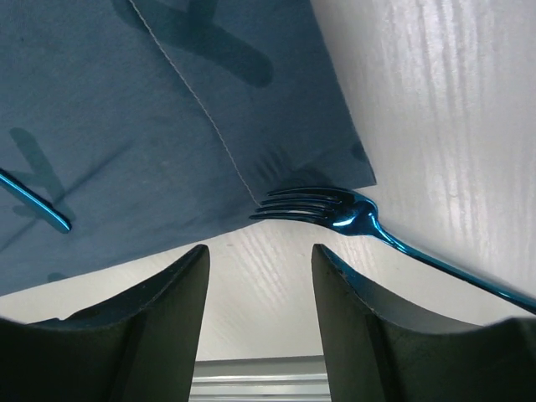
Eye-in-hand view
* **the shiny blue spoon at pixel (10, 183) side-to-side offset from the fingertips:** left by 12.6 centimeters
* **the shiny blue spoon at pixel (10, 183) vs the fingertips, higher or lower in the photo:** higher
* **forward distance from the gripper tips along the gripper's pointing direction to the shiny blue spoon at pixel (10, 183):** 3.3 centimeters
